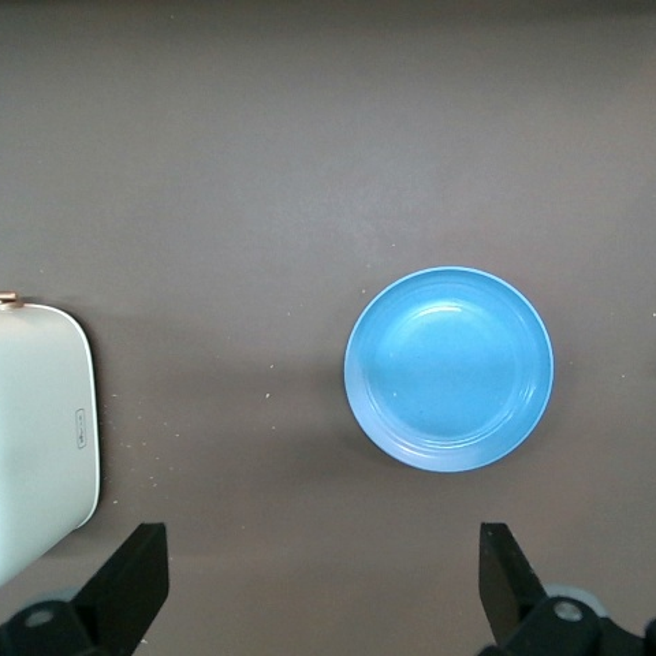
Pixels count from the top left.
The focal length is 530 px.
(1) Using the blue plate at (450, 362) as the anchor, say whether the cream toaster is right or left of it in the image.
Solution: Left
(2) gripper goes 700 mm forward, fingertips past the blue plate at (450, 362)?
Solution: Yep
